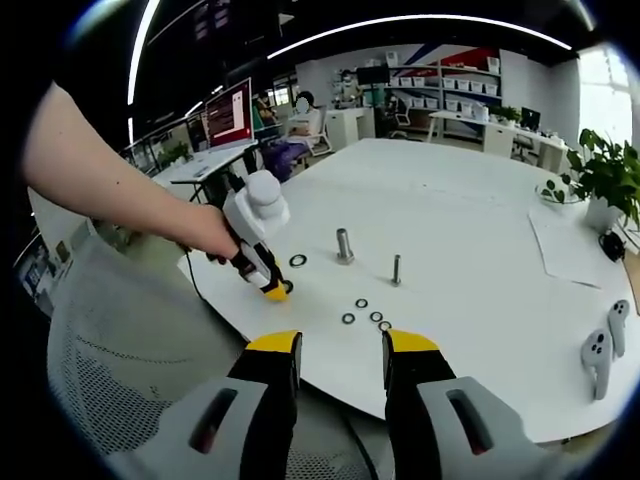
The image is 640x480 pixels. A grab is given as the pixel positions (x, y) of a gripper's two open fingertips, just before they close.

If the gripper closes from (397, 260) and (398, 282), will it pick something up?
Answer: Yes

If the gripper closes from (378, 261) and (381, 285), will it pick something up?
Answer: No

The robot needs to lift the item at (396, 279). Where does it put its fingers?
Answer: [[388, 279], [402, 263]]

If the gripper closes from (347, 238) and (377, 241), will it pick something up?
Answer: No

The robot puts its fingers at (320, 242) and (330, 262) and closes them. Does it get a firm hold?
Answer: No

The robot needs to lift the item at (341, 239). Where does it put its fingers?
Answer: [[331, 252], [353, 236]]

